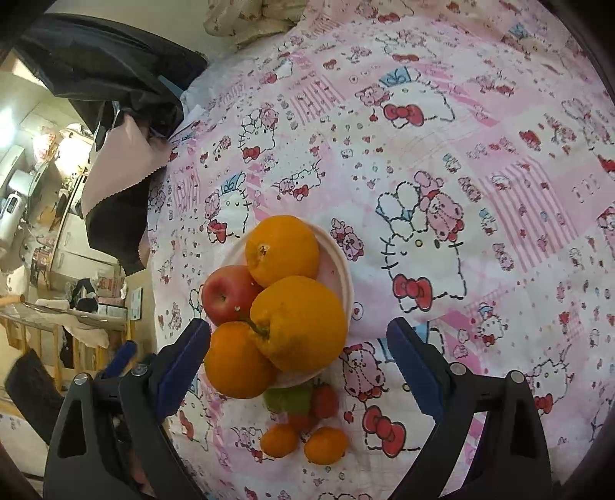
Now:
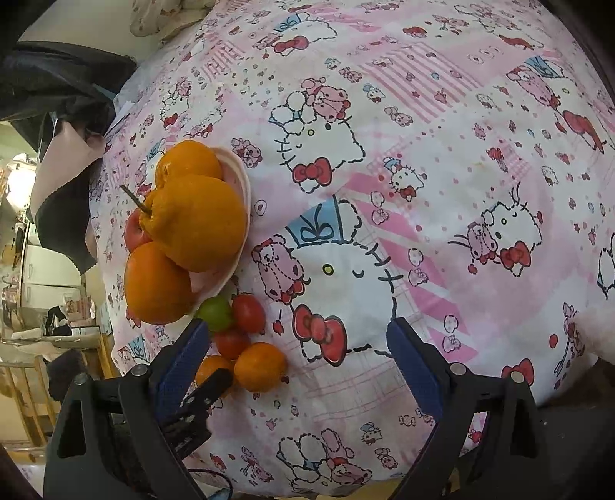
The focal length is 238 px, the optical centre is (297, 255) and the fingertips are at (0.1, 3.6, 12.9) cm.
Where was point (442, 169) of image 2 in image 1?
[521, 323]
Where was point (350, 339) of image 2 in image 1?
[407, 442]
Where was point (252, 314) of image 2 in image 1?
[328, 404]
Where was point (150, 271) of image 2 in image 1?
[240, 359]
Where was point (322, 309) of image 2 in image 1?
[392, 414]
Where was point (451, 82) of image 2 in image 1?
[554, 229]
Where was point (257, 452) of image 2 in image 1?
[296, 497]
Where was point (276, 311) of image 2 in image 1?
[350, 404]
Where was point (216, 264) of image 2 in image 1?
[310, 369]
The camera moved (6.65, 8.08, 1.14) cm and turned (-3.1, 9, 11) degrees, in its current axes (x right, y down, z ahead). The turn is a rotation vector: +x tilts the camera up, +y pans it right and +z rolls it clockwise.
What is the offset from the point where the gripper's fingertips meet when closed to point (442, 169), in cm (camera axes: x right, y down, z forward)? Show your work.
In image 1: (521, 323)
Lens distortion: too large to triangulate
Depth by eye ≈ 14.7 cm
Right of the camera ≈ 11.0 cm
Down from the camera ≈ -6.6 cm
From the fingertips = (right, down, depth) − fingertips = (11.0, -6.6, 14.7) − (0.1, 3.6, 12.9) = (10.9, -10.2, 1.8) cm
If I closed now, would that point be between the fingertips? no
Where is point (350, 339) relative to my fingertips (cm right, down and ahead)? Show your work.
In image 1: (407, 442)
Lens distortion: too large to triangulate
Depth by eye ≈ 16.4 cm
Right of the camera ≈ 3.9 cm
Down from the camera ≈ 6.2 cm
From the fingertips = (right, down, depth) − fingertips = (3.9, 6.2, 16.4) − (0.1, 3.6, 12.9) = (3.8, 2.6, 3.5) cm
If I closed now, would that point be between the fingertips? no
